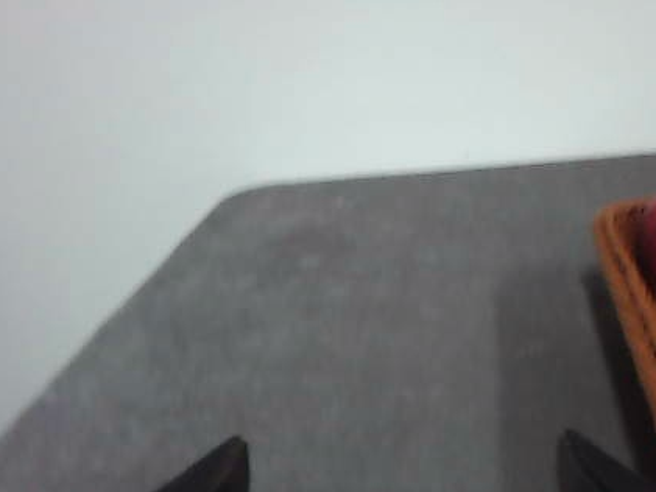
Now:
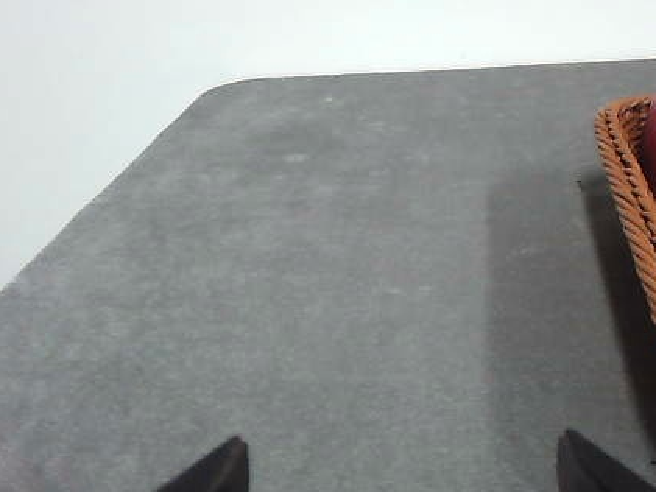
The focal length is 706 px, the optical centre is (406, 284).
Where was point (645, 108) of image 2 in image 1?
[640, 214]
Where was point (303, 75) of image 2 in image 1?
[315, 179]
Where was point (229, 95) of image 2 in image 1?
[246, 201]
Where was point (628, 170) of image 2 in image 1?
[626, 273]
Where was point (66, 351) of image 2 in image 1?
[92, 462]
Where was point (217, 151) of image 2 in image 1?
[235, 257]
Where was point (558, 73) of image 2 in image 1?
[558, 172]
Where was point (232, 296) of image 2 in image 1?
[251, 403]
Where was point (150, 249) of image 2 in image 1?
[172, 357]
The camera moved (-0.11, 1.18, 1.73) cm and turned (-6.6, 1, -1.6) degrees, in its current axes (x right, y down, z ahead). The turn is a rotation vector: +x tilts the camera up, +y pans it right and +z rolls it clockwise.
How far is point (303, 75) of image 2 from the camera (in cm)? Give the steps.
Match in image 1: (315, 179)
Lens distortion: small
With the camera's turn undone = (315, 179) rotated by (6.6, -1, 1.6) degrees = (304, 91)
Parallax in y = 91 − 75 = 16 px
Pixels from centre = 91 − 284 = -193 px
Depth = (focal length × move down − pixels from centre × move ahead) ÷ parallax = (706 × 1.18 − (-193) × 1.73) ÷ 16 = (833.08 − (-333.89)) ÷ 16 = 1166.97 ÷ 16 = 72.9 cm
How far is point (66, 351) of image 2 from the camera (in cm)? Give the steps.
Match in image 1: (92, 462)
Lens distortion: small
With the camera's turn undone = (92, 462) rotated by (6.6, -1, 1.6) degrees = (80, 370)
Parallax in y = 370 − 351 = 19 px
Pixels from centre = 370 − 284 = 86 px
Depth = (focal length × move down − pixels from centre × move ahead) ÷ parallax = (706 × 1.18 − 86 × 1.73) ÷ 19 = (833.08 − 148.78) ÷ 19 = 684.3 ÷ 19 = 36.0 cm
